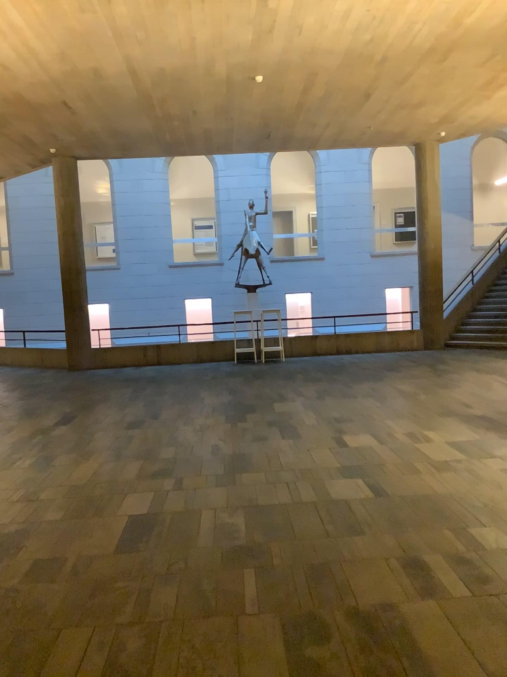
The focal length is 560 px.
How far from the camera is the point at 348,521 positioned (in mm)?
3686

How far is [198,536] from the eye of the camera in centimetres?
355

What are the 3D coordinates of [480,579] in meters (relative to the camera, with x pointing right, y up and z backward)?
(1.18, -1.29, -2.91)

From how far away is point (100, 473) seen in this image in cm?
488

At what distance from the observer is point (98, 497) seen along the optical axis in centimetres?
431

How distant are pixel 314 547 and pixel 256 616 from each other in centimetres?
75

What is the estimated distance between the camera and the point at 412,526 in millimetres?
3566

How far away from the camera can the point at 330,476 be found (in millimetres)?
4570

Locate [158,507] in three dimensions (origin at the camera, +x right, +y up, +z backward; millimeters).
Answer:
(-678, -1274, -4051)

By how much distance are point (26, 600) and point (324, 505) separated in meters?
2.00

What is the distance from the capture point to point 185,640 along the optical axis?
8.27ft

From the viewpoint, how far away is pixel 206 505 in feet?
13.4

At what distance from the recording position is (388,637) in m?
2.46

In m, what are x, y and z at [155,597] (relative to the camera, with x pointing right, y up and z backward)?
(-0.49, -1.36, -2.87)
